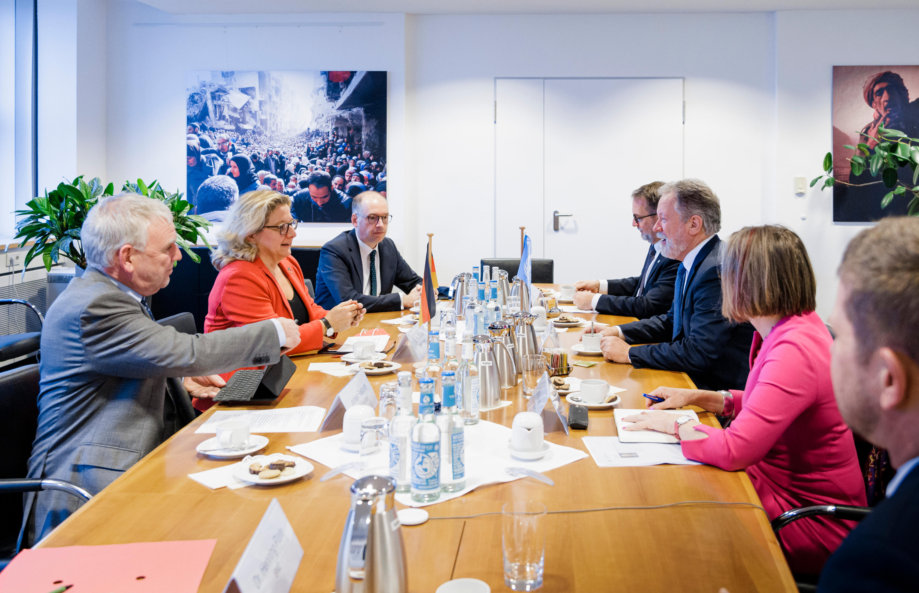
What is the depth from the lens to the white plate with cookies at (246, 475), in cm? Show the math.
Opposite edges: (233, 474), (313, 465)
Actual size across the line of sight ≈ 17.4 cm
Apparent size = √((313 - 233)² + (474 - 465)²) = 81 px
Focal length ≈ 700 px
Depth = focal length × actual size / apparent size = 700 × 17.4 / 81 = 150.4 cm
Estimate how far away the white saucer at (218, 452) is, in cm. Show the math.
Opposite edges: (196, 449), (267, 444)
Actual size across the line of sight ≈ 17.1 cm
Apparent size = √((267 - 196)² + (449 - 444)²) = 71 px
Depth = focal length × actual size / apparent size = 700 × 17.1 / 71 = 168.6 cm
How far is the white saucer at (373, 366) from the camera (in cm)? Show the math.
Opposite edges: (352, 364), (401, 364)
Actual size across the line of sight ≈ 17.0 cm
Apparent size = 401 - 352 = 49 px
Depth = focal length × actual size / apparent size = 700 × 17.0 / 49 = 242.9 cm
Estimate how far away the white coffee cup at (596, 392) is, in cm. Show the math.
Opposite edges: (579, 391), (608, 391)
Actual size across the line of sight ≈ 8.5 cm
Apparent size = 608 - 579 = 29 px
Depth = focal length × actual size / apparent size = 700 × 8.5 / 29 = 205.2 cm
